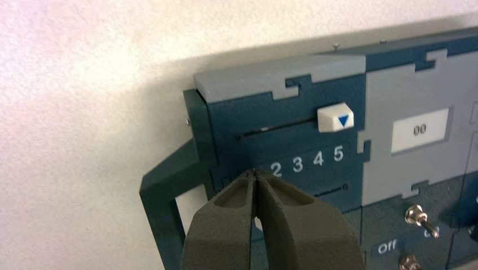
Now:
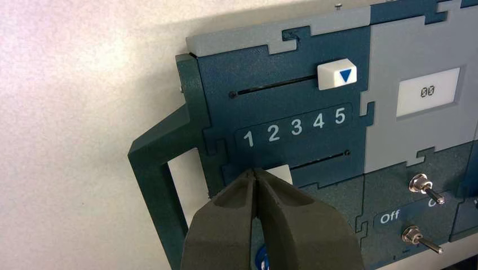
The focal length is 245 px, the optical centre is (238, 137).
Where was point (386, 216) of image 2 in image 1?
[383, 246]
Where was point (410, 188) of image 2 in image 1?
[406, 219]
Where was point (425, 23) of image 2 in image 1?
[416, 69]
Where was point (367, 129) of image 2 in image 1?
[364, 165]
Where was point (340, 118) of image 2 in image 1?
[338, 155]
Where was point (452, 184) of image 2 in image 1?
[446, 215]
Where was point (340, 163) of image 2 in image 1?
[338, 197]
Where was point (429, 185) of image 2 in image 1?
[424, 217]
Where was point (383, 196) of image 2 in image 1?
[380, 227]
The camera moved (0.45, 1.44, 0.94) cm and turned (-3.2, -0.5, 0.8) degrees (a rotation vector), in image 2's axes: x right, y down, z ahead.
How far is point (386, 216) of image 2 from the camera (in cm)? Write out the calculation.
In image 1: (383, 246)
Lens distortion: small
Corrected for the turn = (383, 246) rotated by (3.2, 0.5, -0.8) degrees = (384, 229)
Parallax in y = 229 - 216 = 13 px
Pixels from centre = 229 - 137 = 92 px
Depth = (focal length * move down - pixels from centre * move ahead) / parallax = (245 * 1.44 - 92 * 0.94) / 13 = (352.8 - 86.48) / 13 = 266.32 / 13 = 20.5 cm
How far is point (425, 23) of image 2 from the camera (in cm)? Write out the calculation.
In image 1: (416, 69)
Lens distortion: small
Corrected for the turn = (416, 69) rotated by (3.2, 0.5, -0.8) degrees = (421, 51)
Parallax in y = 51 - 23 = 28 px
Pixels from centre = 51 - 137 = -86 px
Depth = (focal length * move down - pixels from centre * move ahead) / parallax = (245 * 1.44 - (-86) * 0.94) / 28 = (352.8 - (-80.84)) / 28 = 433.64 / 28 = 15.5 cm
